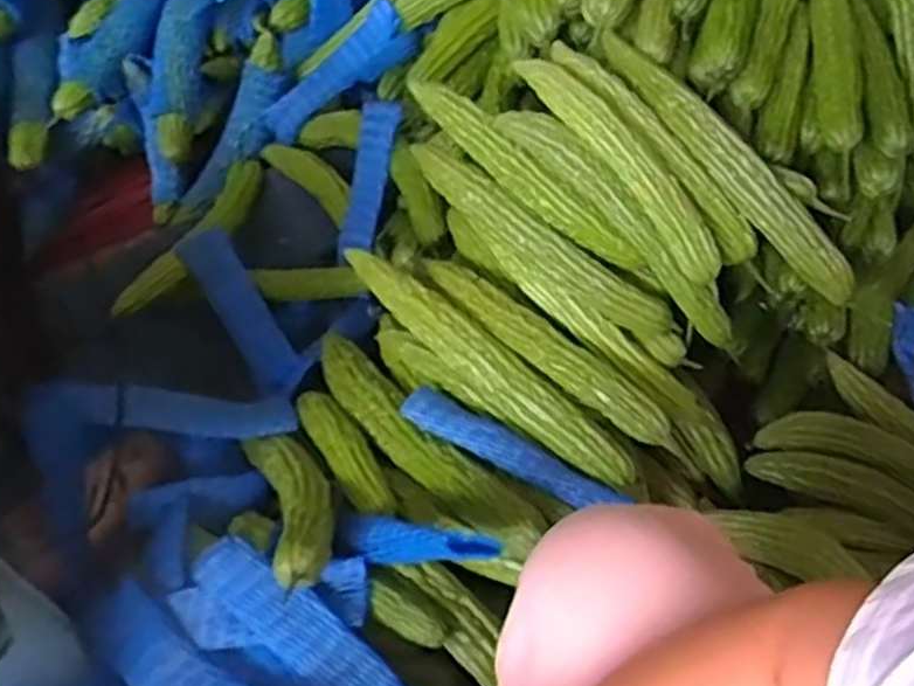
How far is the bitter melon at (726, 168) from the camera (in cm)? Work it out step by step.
Edges: (605, 32), (848, 305)
Physical size ≈ 36.2 cm
Size in pixels = sqrt((848 - 605)^2 + (305 - 32)^2) = 365 px
Focal length ≈ 840 px
Depth = focal length * physical size / size in pixels = 840 * 36.2 / 365 = 83.3 cm
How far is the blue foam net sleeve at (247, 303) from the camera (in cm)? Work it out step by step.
Edges: (193, 235), (293, 389)
Physical size ≈ 22.4 cm
Size in pixels = sqrt((293 - 193)^2 + (389 - 235)^2) = 184 px
Depth = focal length * physical size / size in pixels = 840 * 22.4 / 184 = 102.3 cm
